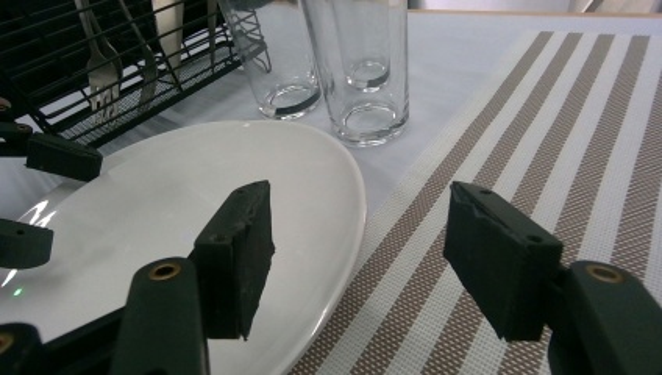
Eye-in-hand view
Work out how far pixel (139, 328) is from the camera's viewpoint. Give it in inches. 2.0 inches
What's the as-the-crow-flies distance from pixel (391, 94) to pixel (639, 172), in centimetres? 14.0 centimetres
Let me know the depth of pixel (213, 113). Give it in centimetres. 32.6 centimetres
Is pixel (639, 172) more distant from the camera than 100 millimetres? Yes
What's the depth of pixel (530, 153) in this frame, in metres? 0.202 metres
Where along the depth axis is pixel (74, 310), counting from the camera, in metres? 0.181 metres
